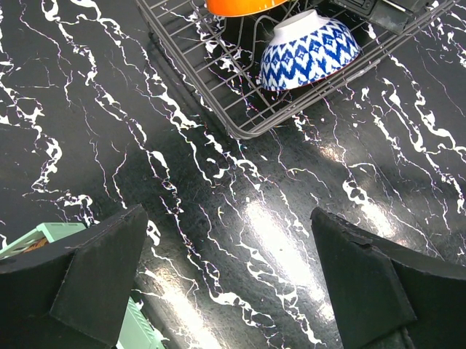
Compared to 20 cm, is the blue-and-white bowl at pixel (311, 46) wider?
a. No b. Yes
a
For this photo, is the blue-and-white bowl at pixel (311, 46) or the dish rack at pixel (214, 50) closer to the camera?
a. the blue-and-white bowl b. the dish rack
a
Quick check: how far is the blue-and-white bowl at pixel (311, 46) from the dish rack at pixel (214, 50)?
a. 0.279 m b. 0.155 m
b
